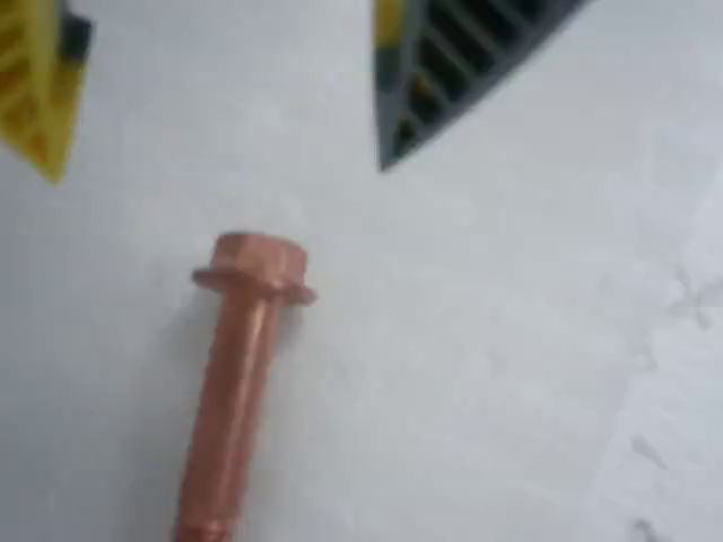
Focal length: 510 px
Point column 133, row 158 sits 7.9 in from the camera.
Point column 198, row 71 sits 7.8 in from the camera.
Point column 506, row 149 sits 7.8 in from the camera.
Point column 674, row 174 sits 7.7 in from the camera.
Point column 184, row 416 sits 8.1 in from the camera.
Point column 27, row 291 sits 8.0 in from the camera.
